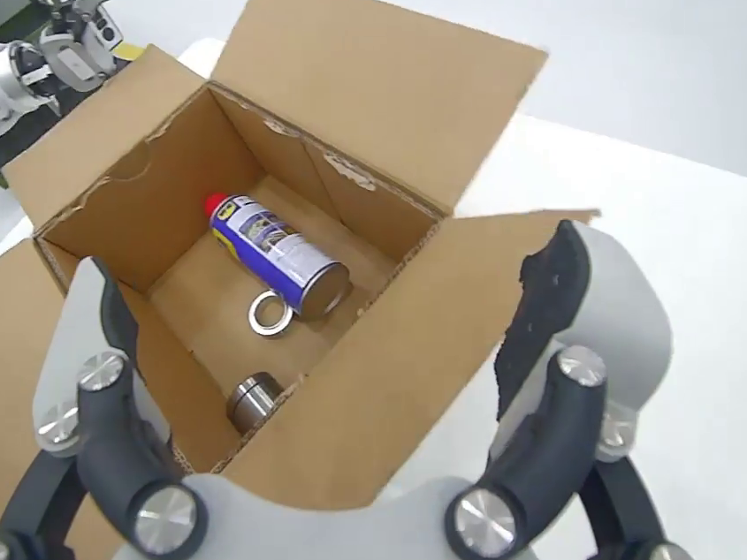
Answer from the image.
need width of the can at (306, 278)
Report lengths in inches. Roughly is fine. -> 2
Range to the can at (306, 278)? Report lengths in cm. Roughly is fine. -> 38
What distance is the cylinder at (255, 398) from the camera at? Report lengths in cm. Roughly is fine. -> 37
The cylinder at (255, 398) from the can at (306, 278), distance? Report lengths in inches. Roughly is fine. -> 4
